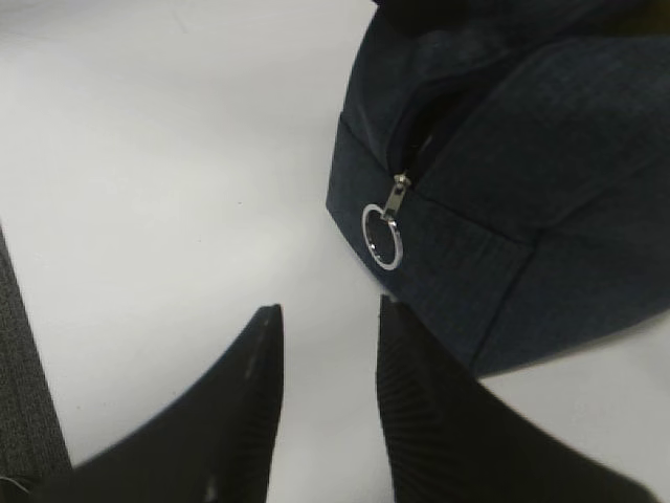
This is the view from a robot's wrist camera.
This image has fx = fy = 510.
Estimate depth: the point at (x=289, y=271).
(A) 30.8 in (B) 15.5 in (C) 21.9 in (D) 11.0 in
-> D
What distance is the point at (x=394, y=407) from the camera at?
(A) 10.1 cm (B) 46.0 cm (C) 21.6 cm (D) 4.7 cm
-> A
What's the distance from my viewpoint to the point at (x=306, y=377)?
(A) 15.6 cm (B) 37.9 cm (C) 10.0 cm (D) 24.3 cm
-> D
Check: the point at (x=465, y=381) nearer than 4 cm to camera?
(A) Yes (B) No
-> B
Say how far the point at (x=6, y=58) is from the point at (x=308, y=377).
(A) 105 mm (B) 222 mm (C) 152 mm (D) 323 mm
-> D
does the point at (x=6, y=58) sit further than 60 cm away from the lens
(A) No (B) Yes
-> A
